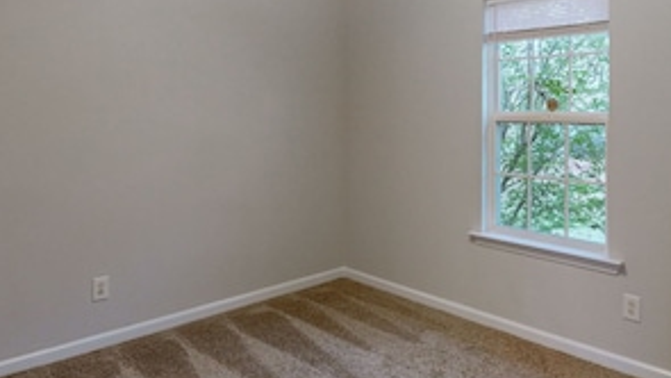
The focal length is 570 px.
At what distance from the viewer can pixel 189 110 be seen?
11.2 feet

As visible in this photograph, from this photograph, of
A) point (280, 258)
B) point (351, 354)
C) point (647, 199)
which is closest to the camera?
point (647, 199)

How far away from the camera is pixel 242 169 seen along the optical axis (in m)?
3.68

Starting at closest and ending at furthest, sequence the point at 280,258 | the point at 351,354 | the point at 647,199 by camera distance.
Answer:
the point at 647,199, the point at 351,354, the point at 280,258

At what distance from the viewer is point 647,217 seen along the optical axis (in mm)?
2606

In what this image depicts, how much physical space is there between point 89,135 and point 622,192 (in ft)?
8.91

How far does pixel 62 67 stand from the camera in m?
2.92

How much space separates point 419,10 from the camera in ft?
11.6

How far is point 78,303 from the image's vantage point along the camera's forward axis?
3137 millimetres

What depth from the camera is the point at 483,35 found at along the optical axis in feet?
10.6

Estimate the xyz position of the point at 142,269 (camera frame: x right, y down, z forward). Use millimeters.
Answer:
(-1058, 418, 3326)

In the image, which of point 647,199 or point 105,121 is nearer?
point 647,199

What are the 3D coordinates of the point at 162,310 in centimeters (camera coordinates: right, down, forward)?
(-97, 66, 344)

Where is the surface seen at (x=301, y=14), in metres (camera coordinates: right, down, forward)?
(-0.23, -1.23, 3.85)

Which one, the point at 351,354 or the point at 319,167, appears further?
the point at 319,167

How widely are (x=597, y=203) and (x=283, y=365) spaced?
1786mm

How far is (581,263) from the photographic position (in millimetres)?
2881

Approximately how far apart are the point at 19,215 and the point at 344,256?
217cm

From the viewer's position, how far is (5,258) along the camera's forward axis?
2898 millimetres

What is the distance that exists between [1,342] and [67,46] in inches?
57.2

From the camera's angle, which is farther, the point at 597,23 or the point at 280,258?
the point at 280,258

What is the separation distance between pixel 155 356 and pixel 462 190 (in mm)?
1913

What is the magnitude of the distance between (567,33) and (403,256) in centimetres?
180
